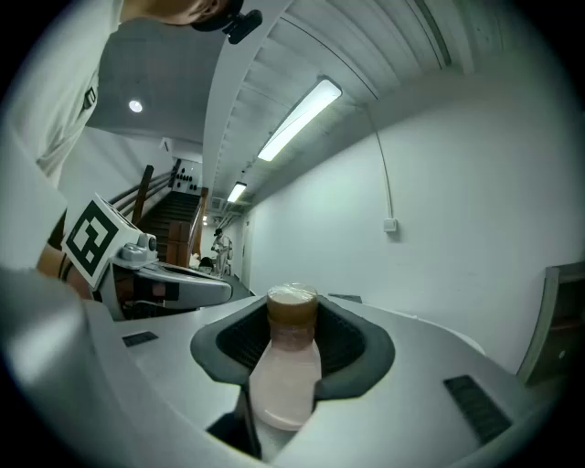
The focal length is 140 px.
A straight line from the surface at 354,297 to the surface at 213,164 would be 8.9 ft long.
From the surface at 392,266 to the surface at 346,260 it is 1.3 ft.
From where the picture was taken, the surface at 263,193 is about 10.7 ft away.
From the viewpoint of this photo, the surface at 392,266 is 2.8 ft away.
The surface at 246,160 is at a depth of 7.7 ft.
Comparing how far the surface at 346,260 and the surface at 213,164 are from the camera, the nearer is the surface at 346,260.
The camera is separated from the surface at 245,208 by 15.4 ft.
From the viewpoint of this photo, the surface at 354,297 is 2.9 ft away.
